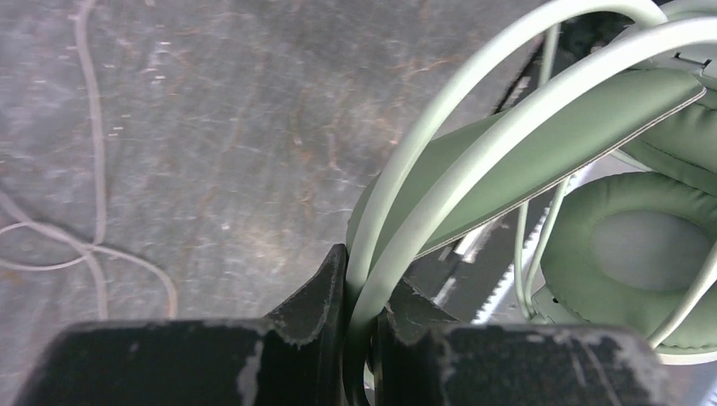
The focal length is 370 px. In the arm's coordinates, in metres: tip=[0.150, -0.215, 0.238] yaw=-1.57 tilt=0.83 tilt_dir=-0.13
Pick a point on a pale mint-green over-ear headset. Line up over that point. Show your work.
Pale mint-green over-ear headset: pixel (626, 257)
Spot straight below the gripper: (329, 209)
Gap right in the image: about 0.147 m
Gap up in the image: about -0.013 m
Image right, in the arm's axes = (cos(yaw), sin(yaw)) = (cos(-1.57), sin(-1.57)) = (0.001, -1.000)
Image up, in the arm's axes = (-sin(yaw), cos(yaw)) = (1.000, 0.001)
Move = gap right * image right + gap up * image up = 0.147 * (0.001, -1.000) + (-0.013) * (1.000, 0.001) = (-0.013, -0.147) m
Target = tip + move = (0.150, -0.215) + (-0.013, -0.147) = (0.137, -0.362) m
Length of the move = sqrt((-0.013)^2 + (-0.147)^2) = 0.148 m
Lined up before the move (within 0.02 m)? 0.148 >= 0.02, so no
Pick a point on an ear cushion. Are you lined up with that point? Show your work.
Ear cushion: pixel (593, 282)
Spot straight below the gripper: (329, 209)
Gap right in the image: about 0.131 m
Gap up in the image: about -0.027 m
Image right, in the arm's axes = (cos(yaw), sin(yaw)) = (cos(-1.57), sin(-1.57)) = (0.001, -1.000)
Image up, in the arm's axes = (-sin(yaw), cos(yaw)) = (1.000, 0.001)
Move = gap right * image right + gap up * image up = 0.131 * (0.001, -1.000) + (-0.027) * (1.000, 0.001) = (-0.027, -0.131) m
Target = tip + move = (0.150, -0.215) + (-0.027, -0.131) = (0.123, -0.346) m
Length of the move = sqrt((-0.027)^2 + (-0.131)^2) = 0.134 m
Lined up (within 0.02 m)? 0.134 >= 0.02, so no
